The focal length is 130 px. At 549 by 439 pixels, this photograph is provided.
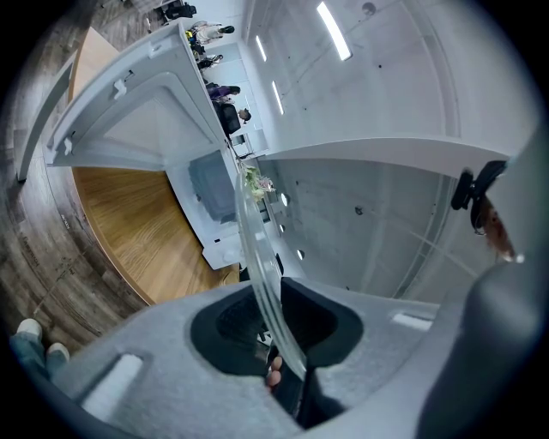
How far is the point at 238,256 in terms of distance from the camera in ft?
1.591

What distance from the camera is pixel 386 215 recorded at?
80.18 inches

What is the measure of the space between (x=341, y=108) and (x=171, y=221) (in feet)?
11.515

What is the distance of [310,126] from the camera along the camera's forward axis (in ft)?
10.553

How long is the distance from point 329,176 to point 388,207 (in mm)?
1640

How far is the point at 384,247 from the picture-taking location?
223.6 centimetres

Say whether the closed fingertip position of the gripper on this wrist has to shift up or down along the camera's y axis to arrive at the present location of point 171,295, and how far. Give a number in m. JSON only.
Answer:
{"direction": "down", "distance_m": 0.131}

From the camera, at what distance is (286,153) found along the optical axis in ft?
9.284

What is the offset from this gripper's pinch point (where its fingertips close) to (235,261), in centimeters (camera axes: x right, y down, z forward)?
(-15.8, 11.9, 37.5)

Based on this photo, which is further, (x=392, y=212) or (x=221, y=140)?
(x=392, y=212)

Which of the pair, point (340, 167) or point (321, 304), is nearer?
point (321, 304)

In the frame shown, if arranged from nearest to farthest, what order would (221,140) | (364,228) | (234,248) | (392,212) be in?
1. (221,140)
2. (234,248)
3. (392,212)
4. (364,228)

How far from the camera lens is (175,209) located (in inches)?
15.22

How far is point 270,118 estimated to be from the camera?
4.244 meters

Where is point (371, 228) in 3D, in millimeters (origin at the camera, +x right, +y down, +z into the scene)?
(2152, 243, 2441)

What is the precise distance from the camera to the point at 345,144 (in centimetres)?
118.2

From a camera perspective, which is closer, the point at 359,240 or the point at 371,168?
the point at 371,168

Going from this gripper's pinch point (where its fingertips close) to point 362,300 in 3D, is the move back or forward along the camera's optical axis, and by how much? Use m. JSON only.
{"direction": "back", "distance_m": 0.049}

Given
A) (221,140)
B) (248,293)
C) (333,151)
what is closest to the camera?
(248,293)

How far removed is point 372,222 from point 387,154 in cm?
208.1

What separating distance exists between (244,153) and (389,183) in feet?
15.393

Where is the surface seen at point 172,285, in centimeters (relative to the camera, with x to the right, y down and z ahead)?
(-25.0, 17.1, 25.2)

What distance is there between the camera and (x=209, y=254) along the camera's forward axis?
17.93 inches

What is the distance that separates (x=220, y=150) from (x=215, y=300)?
0.430m

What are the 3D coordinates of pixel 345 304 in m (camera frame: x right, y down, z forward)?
(0.041, 0.050, 0.061)

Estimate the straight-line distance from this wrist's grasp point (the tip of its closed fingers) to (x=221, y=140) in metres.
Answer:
0.374

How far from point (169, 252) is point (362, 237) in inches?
137.19
